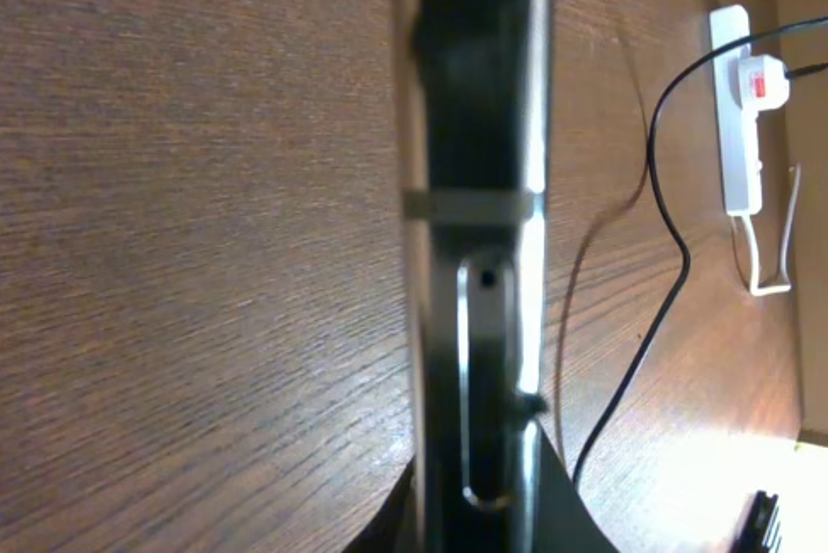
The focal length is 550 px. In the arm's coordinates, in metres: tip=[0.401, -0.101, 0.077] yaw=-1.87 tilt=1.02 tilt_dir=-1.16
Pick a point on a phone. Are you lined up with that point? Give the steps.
Phone: pixel (471, 196)
Spot straight below the gripper: (233, 393)
Offset right in the image ≈ -0.034 m, after correcting for the viewing angle (in raw pixels, the point is right of the landing spot)
Offset up in the image ≈ 0.033 m
Image right, in the arm's axes = (cos(yaw), sin(yaw)) = (cos(-1.87), sin(-1.87)) = (-0.295, -0.956)
Image up, in the arm's axes = (-sin(yaw), cos(yaw)) = (0.956, -0.295)
Move = offset right × image right + offset up × image up = -0.034 × (-0.295, -0.956) + 0.033 × (0.956, -0.295) = (0.042, 0.023) m
New position = tip + move = (0.401, -0.101) + (0.042, 0.023) = (0.443, -0.078) m
Length of the move = √(0.042² + 0.023²) = 0.048 m
Lined up (within 0.02 m)? 0.048 ≥ 0.02, so no
